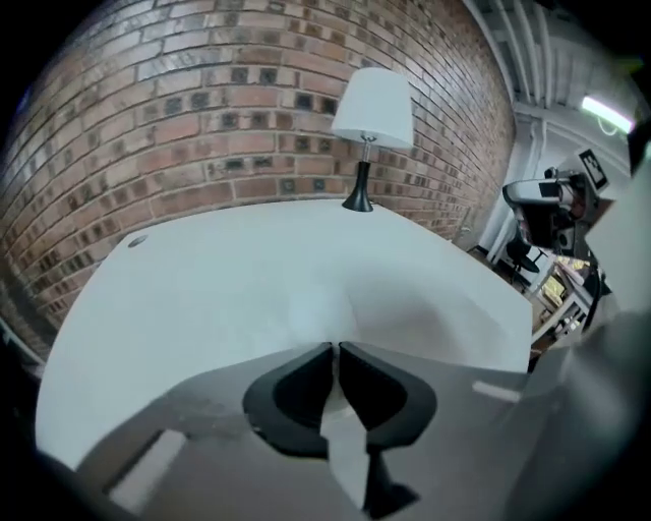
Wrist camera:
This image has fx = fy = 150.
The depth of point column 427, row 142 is 0.532 meters.
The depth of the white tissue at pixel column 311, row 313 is 0.142 meters.
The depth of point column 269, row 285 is 0.168 meters.
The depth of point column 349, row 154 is 0.437 meters.
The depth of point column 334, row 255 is 0.228 meters.
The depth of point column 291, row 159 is 0.375 meters.
